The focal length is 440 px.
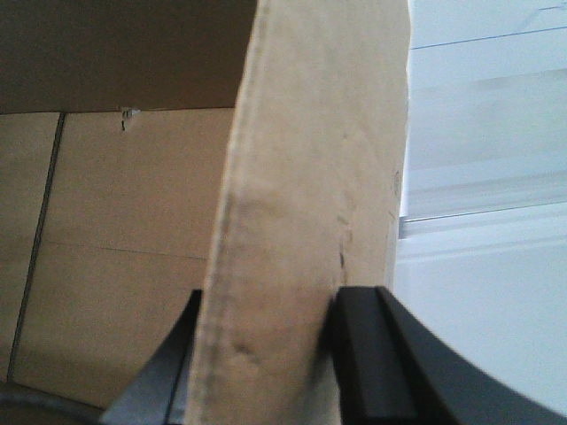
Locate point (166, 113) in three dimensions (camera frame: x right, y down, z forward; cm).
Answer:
(-10.7, -7.8, 40.3)

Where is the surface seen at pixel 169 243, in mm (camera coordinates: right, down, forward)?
(-95, 38, 367)

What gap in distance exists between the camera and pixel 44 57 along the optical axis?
0.327 meters

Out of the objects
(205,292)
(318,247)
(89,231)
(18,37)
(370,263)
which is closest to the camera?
(205,292)

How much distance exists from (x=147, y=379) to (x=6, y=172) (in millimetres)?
447

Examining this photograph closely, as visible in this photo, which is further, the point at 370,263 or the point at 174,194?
the point at 174,194

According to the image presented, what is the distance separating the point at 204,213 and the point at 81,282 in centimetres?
13.0

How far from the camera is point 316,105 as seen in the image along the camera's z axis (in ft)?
0.326

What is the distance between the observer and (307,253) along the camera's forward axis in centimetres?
9.4

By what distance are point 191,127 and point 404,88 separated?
8.34 inches

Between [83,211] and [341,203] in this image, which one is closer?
[341,203]

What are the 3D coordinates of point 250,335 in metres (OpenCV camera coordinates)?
(-0.005, 0.023, 0.073)

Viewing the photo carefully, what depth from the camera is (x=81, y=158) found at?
0.422 meters

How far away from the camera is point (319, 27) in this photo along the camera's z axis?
0.099 m

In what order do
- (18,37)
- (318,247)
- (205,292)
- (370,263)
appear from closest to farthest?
(205,292), (318,247), (370,263), (18,37)

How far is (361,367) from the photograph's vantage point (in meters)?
0.077

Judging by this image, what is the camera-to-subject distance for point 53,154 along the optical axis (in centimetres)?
43.1

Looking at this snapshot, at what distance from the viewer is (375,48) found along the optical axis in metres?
0.151

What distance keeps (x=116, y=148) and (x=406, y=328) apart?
379mm

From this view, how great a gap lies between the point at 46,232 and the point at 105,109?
129 millimetres

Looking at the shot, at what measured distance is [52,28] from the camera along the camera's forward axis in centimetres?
28.8

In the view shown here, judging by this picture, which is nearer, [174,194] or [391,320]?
[391,320]
